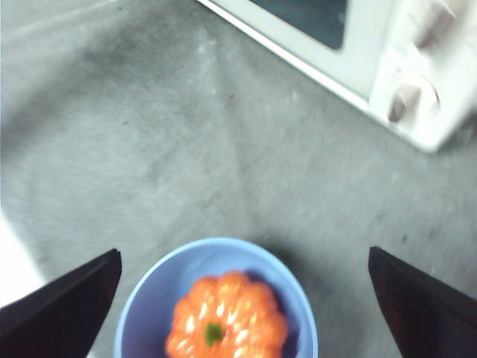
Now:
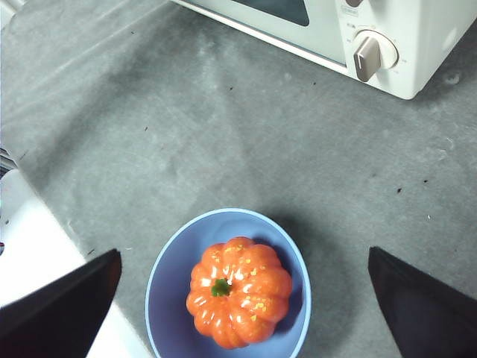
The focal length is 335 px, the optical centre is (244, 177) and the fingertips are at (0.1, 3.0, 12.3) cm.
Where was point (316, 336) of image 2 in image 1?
out of view
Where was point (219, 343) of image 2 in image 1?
out of view
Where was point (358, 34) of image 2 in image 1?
[398, 73]
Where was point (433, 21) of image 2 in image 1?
out of view
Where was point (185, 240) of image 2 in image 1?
[168, 269]
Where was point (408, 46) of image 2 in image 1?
[453, 98]
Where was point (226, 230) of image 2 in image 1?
[217, 260]
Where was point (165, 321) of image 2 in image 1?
out of view
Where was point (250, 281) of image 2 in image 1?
[248, 327]
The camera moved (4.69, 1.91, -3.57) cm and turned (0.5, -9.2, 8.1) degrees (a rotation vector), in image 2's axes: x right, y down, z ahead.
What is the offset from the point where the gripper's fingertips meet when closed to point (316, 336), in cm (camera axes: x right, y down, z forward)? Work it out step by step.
Same point in image 1: out of view, so can't triangulate
Estimated depth ~ 26.9 cm
Right of the camera = (x - centre x) * depth / focal length = (316 - 244) * 26.9 / 335 = 5.8 cm
Down from the camera = (y - centre y) * depth / focal length = (336 - 177) * 26.9 / 335 = 12.8 cm
From the fingertips = (right, down, depth) - fingertips = (5.8, 12.8, 26.9) - (0.1, 3.0, 12.3) = (5.7, 9.8, 14.6) cm
Would closing now pinch that exact spot? no
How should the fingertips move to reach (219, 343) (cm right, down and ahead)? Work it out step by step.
Same point in image 1: out of view, so can't triangulate
Estimated depth ~ 24.4 cm
Right of the camera = (x - centre x) * depth / focal length = (219 - 244) * 24.4 / 335 = -1.8 cm
Down from the camera = (y - centre y) * depth / focal length = (343 - 177) * 24.4 / 335 = 12.1 cm
From the fingertips = (right, down, depth) - fingertips = (-1.8, 12.1, 24.4) - (0.1, 3.0, 12.3) = (-1.9, 9.1, 12.1) cm
Would closing now pinch that exact spot? no
